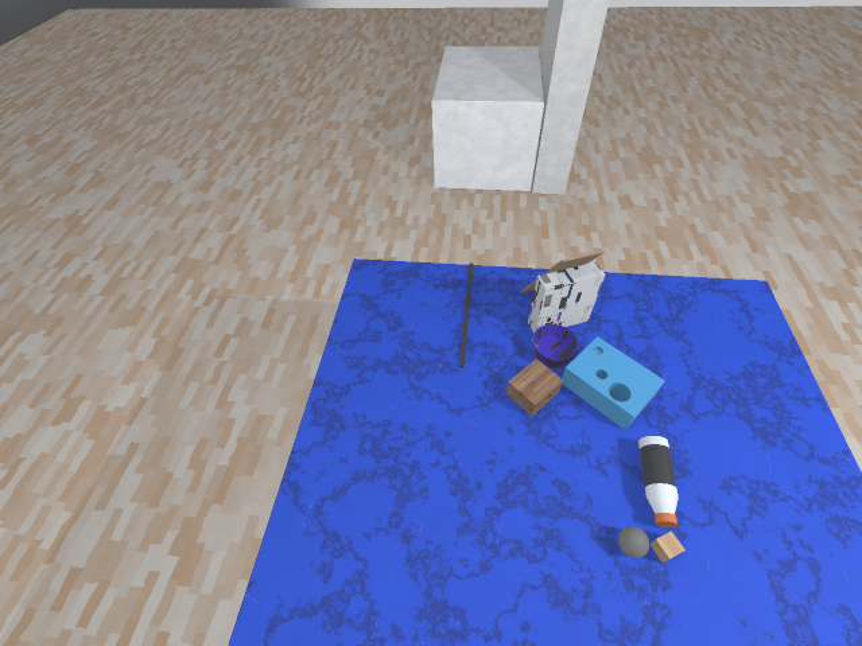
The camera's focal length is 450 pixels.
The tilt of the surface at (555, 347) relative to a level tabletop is 0 deg.
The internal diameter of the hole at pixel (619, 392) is 4 cm.
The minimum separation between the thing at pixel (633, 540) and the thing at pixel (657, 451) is 3 cm.
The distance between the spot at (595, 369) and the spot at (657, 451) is 17 cm.
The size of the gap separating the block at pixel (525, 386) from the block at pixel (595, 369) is 2 cm.
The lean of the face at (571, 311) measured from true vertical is 0 deg.
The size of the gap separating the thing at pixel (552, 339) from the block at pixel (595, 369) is 1 cm.
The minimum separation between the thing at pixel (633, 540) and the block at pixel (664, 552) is 1 cm.
